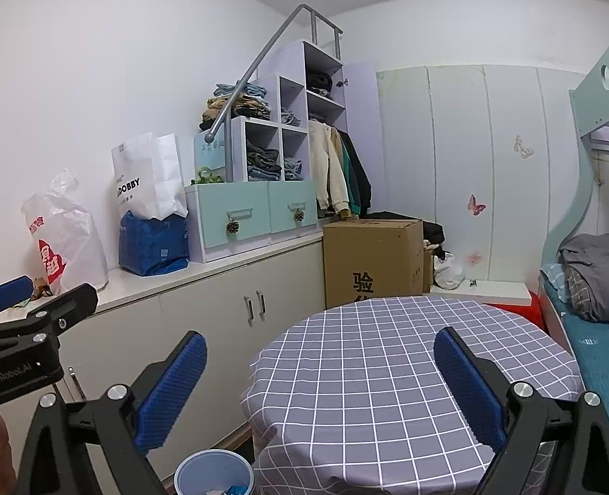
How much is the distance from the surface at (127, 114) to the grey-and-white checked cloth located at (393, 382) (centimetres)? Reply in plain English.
The vector from the surface at (127, 114) to the grey-and-white checked cloth located at (393, 382) has a length of 138.1cm.
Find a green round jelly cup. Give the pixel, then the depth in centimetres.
I can't find the green round jelly cup in this picture.
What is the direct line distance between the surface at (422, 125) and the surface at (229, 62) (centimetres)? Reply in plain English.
Measured point to point, the surface at (422, 125) and the surface at (229, 62) are 128.5cm apart.
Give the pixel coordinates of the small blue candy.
The camera can't see the small blue candy from here.
